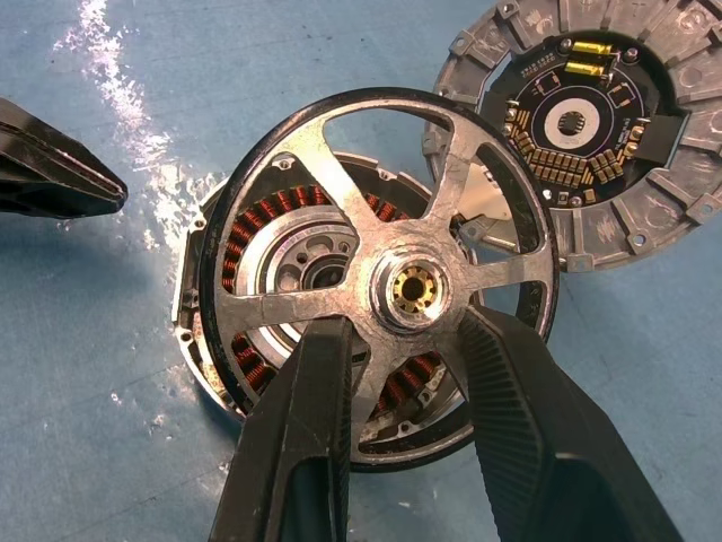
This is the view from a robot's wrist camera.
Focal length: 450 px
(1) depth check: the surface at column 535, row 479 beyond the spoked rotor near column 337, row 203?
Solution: No.
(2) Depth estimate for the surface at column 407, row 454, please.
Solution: I'd estimate 0.107 m.
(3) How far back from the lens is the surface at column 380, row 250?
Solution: Roughly 0.093 m.
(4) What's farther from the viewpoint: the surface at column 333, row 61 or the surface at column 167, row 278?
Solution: The surface at column 333, row 61, by depth.
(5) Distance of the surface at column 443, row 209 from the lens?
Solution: It's about 0.098 m away.
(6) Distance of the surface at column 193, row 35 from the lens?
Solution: Estimated at 0.218 m.
